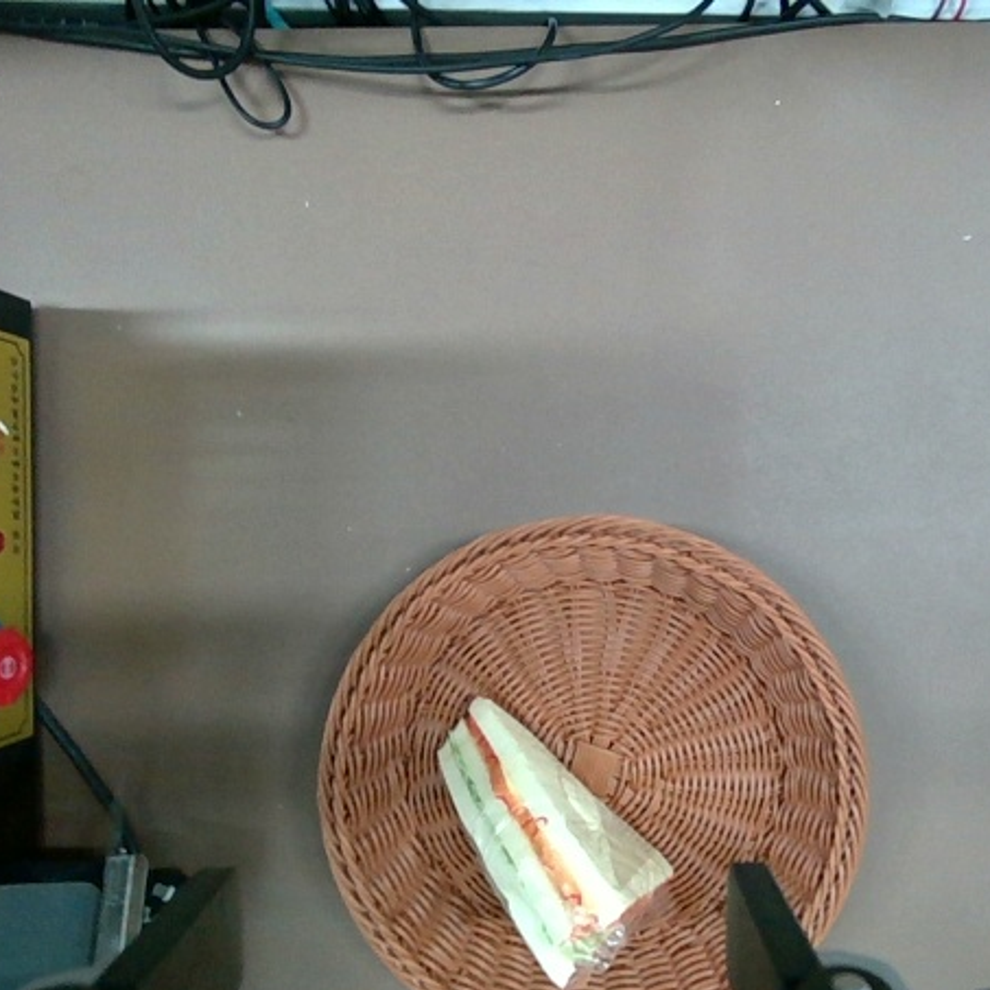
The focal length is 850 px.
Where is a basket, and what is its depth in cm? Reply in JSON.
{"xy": [645, 650], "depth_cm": 48.3}
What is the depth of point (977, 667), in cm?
50.1
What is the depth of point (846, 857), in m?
0.446
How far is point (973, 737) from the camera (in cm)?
50.2
